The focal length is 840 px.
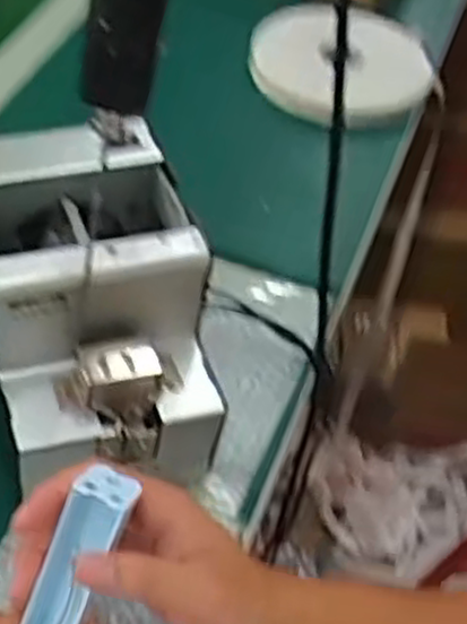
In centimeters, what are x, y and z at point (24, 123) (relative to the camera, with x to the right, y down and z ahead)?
(-18.9, -16.6, 78.0)

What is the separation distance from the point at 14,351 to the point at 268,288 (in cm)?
25.1

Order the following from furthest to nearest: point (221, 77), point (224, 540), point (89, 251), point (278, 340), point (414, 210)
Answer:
point (414, 210)
point (221, 77)
point (278, 340)
point (89, 251)
point (224, 540)

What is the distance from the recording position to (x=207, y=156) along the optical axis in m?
0.817

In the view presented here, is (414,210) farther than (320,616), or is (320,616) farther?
(414,210)

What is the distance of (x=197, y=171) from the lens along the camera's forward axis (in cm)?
82.9

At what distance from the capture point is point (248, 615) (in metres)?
0.382

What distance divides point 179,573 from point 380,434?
1.084m

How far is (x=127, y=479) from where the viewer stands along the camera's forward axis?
37.4 cm

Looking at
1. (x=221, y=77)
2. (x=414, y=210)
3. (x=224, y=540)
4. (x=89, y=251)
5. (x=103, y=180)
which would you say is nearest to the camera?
(x=224, y=540)

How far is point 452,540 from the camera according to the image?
4.762ft

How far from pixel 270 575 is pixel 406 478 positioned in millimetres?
1096

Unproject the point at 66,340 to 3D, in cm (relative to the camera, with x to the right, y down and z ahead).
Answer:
(-9.3, 1.6, 46.9)

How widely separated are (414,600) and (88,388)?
207 millimetres

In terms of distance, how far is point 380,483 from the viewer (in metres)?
1.426

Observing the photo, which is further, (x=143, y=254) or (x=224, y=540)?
(x=143, y=254)

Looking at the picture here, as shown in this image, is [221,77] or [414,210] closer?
[221,77]

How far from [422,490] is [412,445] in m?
0.083

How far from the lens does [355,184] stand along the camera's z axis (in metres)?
0.884

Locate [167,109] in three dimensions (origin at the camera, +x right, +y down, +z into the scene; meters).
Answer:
(-0.061, -0.176, 0.793)

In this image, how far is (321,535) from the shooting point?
131.7cm

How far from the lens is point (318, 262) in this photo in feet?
3.051

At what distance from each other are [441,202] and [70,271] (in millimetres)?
1324
